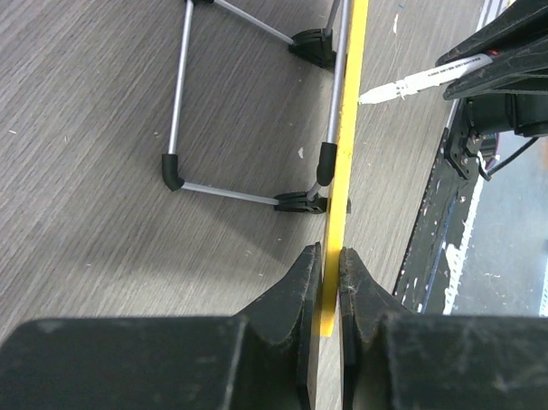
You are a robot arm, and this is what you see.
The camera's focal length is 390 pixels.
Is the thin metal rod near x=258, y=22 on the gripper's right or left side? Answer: Left
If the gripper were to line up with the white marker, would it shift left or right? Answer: Right
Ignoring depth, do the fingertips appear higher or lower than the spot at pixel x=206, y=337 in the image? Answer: Higher
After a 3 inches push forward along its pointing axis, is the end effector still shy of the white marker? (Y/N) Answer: Y
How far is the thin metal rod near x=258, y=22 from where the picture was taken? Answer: About 12.9 inches
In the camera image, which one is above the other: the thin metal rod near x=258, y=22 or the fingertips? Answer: The thin metal rod near x=258, y=22
